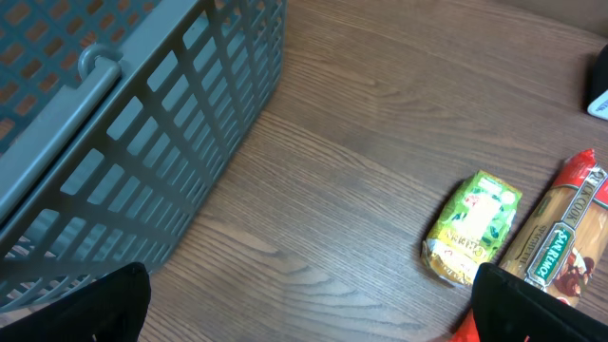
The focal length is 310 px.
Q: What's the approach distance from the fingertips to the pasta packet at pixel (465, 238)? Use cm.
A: 20.6 centimetres
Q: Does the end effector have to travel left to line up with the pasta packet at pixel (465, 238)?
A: No
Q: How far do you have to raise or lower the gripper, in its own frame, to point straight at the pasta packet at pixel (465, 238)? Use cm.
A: Down: 14.7 centimetres
